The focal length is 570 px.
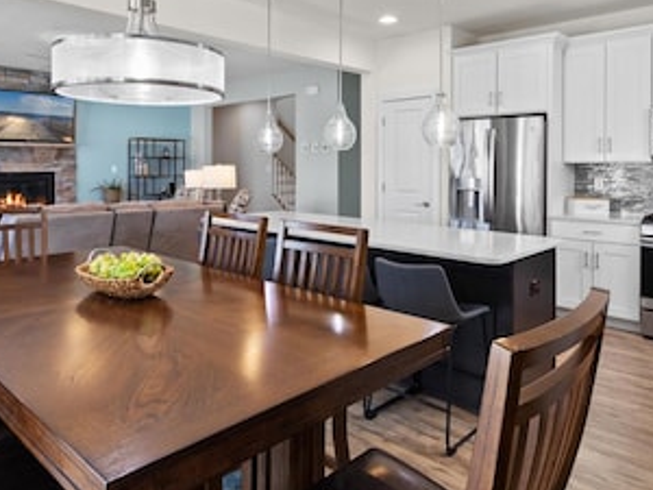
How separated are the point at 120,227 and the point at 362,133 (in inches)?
103

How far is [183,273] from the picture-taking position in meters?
2.36

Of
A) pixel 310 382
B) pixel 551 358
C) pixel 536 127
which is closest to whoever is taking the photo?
pixel 551 358

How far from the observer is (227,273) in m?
2.39

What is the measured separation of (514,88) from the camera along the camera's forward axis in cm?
484

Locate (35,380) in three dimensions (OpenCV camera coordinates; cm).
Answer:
(-59, 26, 117)

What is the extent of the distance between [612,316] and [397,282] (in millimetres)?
2685

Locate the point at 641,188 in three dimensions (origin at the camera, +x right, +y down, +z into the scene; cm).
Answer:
(260, -50, 472)

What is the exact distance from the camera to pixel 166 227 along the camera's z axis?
4973 millimetres

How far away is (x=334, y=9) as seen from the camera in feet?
15.0

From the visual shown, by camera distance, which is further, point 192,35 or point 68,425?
point 192,35

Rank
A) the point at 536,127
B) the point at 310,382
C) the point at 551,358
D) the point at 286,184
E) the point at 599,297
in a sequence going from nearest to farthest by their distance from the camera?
the point at 551,358 → the point at 599,297 → the point at 310,382 → the point at 536,127 → the point at 286,184

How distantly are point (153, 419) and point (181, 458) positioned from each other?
127mm

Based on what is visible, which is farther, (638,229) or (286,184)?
(286,184)

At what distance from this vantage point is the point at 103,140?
882cm

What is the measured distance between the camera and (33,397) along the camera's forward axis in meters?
1.09

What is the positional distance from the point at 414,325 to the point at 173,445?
821 mm

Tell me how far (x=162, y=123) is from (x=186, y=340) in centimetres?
871

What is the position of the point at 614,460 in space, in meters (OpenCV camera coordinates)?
(1.23, 0.89, 2.58)

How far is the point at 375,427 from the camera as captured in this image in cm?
288

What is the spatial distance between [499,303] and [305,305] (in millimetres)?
1492

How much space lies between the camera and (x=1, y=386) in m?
1.15

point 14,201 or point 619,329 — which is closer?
point 619,329
